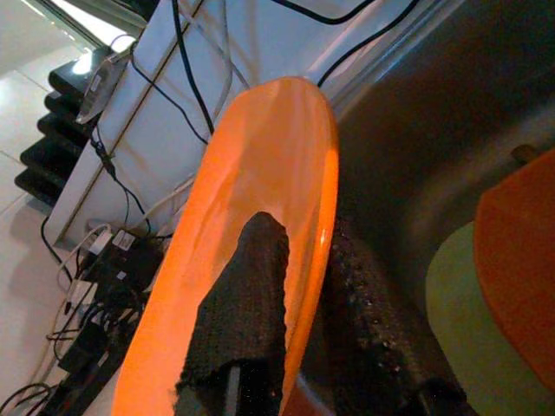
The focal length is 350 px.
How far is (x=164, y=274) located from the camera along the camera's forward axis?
25.9 cm

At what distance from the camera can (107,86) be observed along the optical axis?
19.60 inches

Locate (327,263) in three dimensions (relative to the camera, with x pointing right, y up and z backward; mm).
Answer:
(11, -13, -75)

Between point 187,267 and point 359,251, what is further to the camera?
point 187,267

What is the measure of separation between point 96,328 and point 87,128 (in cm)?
32.9

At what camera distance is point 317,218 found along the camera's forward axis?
80 mm

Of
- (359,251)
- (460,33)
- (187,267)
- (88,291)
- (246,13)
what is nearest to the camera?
(359,251)

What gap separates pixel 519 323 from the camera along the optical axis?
0.763ft

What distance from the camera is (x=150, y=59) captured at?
1.592 ft

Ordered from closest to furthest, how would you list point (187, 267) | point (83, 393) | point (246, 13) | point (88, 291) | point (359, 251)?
point (359, 251) → point (187, 267) → point (246, 13) → point (83, 393) → point (88, 291)

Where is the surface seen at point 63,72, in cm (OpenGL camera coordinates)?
(-37.1, 22.9, -60.1)

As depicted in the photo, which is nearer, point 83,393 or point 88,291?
point 83,393

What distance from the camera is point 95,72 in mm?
472

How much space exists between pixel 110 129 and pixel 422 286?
52.1 cm

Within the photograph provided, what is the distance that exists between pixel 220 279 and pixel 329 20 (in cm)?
38.9

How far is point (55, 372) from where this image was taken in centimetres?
64.5

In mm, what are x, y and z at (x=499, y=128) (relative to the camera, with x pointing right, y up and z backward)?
(252, 85, -392)

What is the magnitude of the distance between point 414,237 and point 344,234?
0.372 metres

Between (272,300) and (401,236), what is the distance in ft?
1.251

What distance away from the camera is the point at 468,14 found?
339 mm

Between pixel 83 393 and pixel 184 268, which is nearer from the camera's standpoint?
pixel 184 268

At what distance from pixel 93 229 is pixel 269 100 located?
0.725m

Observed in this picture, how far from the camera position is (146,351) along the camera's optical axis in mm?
228
